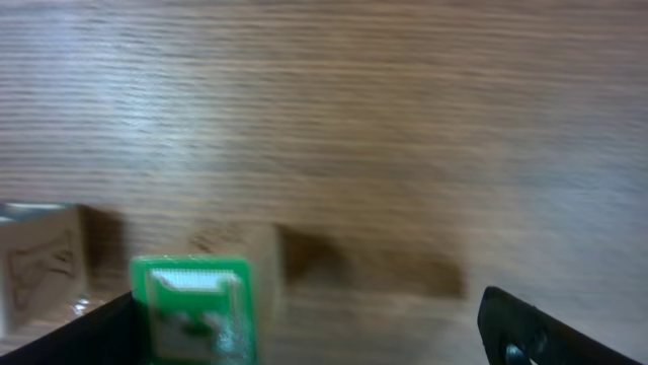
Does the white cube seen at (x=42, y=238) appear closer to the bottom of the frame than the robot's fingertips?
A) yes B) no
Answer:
B
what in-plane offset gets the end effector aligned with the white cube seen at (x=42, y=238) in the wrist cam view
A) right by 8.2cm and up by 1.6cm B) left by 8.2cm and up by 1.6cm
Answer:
B
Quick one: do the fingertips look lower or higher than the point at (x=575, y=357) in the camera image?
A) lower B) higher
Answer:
B
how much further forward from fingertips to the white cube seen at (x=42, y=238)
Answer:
0.7cm
